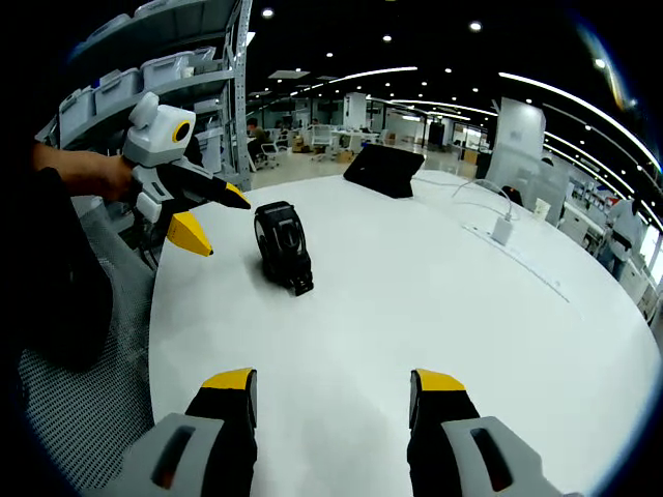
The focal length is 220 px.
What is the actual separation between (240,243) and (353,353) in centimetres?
25.3

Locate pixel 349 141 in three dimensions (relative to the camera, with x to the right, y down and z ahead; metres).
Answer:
(0.328, -2.649, 4.230)

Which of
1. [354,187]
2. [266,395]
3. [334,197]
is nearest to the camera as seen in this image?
[266,395]

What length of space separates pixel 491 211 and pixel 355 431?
2.237ft

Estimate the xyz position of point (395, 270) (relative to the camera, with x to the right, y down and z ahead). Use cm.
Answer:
(8.2, 1.0, 28.8)

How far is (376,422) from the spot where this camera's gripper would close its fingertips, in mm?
68

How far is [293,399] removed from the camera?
0.491ft

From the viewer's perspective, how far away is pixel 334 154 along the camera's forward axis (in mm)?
4217

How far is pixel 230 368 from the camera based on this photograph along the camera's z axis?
16.6 cm

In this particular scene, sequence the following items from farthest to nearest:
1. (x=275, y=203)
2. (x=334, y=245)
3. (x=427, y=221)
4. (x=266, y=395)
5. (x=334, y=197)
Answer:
(x=334, y=197) → (x=427, y=221) → (x=334, y=245) → (x=275, y=203) → (x=266, y=395)

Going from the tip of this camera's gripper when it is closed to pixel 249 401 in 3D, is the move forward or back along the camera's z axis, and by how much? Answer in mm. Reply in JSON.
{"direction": "back", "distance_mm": 52}

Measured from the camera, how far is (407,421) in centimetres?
13.3

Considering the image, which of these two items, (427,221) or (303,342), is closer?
(303,342)

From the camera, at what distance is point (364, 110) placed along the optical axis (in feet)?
15.119

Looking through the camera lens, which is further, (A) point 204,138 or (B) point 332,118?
(B) point 332,118

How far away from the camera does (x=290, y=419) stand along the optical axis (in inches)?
5.31

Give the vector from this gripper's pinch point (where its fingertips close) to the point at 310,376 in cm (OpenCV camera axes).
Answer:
(-2.5, 3.4, 4.2)

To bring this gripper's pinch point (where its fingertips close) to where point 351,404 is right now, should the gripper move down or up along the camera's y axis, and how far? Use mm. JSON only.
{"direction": "down", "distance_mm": 50}

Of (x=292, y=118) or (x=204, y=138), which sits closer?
(x=204, y=138)

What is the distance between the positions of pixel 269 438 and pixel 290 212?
8.65 inches

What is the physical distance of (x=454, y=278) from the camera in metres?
0.279

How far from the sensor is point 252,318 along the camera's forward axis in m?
0.216

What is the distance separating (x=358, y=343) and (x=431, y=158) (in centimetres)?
515.1

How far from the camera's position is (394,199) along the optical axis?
51.9 centimetres

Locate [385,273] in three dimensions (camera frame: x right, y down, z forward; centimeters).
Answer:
(6.7, 1.4, 28.2)

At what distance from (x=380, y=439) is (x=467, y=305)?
0.625ft

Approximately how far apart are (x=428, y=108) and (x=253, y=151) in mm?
4561
